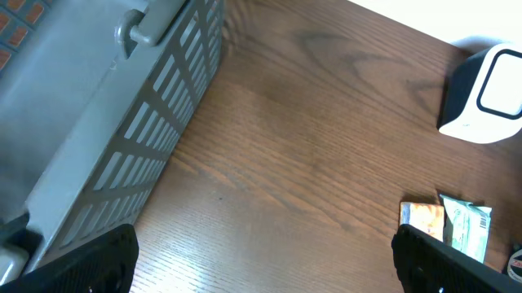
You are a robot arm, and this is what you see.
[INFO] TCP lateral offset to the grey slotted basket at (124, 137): 8.4 cm to the left
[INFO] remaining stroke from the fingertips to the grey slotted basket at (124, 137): 7.6 cm
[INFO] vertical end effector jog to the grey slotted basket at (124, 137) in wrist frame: 0.7 cm up
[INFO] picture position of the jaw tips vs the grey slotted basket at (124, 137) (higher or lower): lower
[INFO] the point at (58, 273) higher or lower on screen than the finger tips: lower
